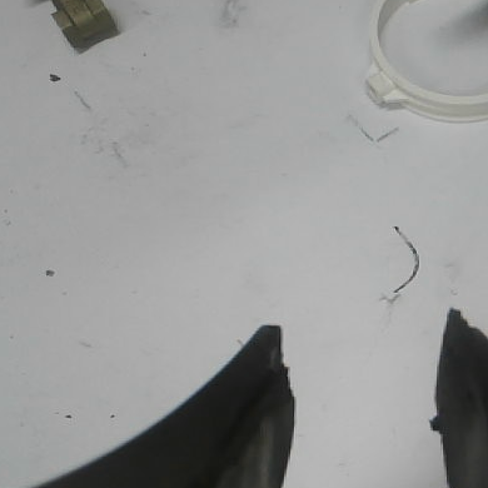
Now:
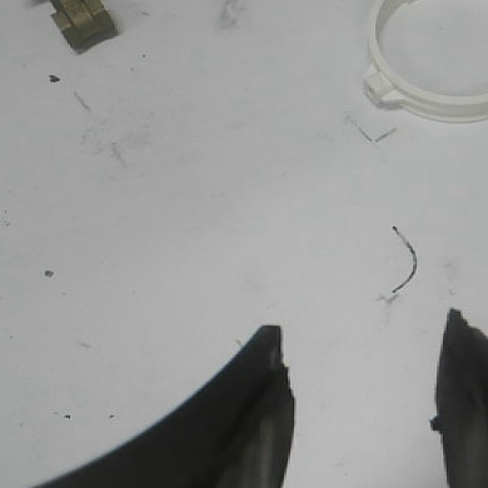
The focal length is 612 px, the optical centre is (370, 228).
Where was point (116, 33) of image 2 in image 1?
[117, 32]
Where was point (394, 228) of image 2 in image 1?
[396, 228]
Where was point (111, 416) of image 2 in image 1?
[112, 416]
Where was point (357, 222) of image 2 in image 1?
[358, 221]
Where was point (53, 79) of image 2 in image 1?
[53, 78]
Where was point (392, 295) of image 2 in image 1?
[394, 296]
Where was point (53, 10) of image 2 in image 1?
[53, 9]
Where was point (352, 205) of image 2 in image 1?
[353, 205]
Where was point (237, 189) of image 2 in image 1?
[238, 189]
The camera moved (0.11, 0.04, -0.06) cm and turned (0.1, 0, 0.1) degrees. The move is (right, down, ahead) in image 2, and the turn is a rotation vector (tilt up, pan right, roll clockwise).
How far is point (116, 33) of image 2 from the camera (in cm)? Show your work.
In image 1: (117, 32)
Lens distortion: small
Without the rotation = (117, 32) rotated by (-0.1, 0, -0.1) degrees = (117, 34)
Shift in x = 117 - 116 = 1 px, too small to triangulate
Depth ≈ 43.8 cm
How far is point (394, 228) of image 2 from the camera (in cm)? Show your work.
In image 1: (396, 228)
Lens distortion: small
Without the rotation = (396, 228) rotated by (-0.1, 0, -0.1) degrees = (396, 229)
Shift in x = 396 - 394 = 2 px, too small to triangulate
Depth ≈ 37.1 cm
